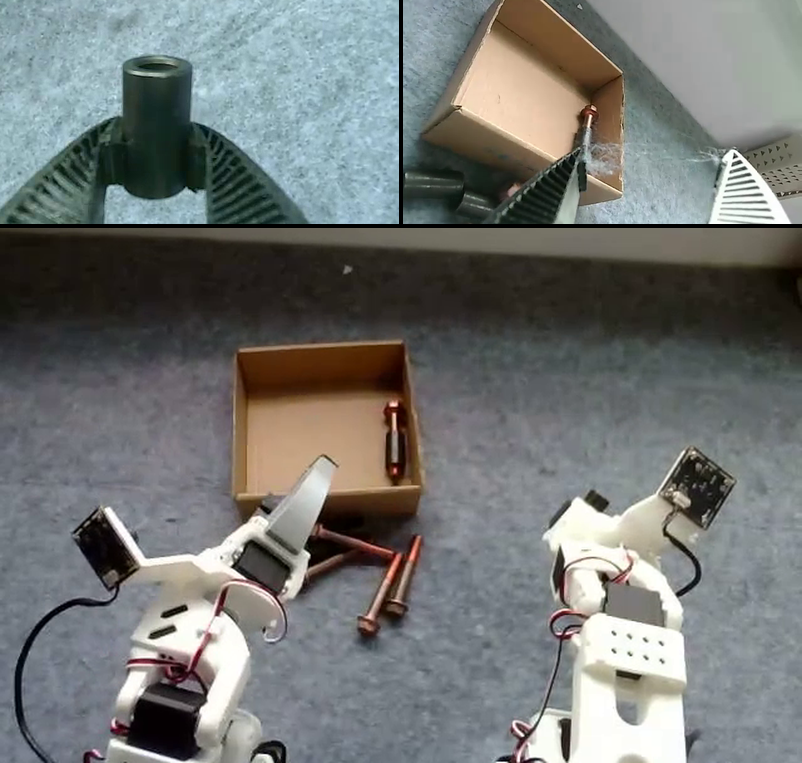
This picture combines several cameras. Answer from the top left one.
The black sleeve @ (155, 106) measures two centimetres across.
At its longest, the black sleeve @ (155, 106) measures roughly four centimetres.
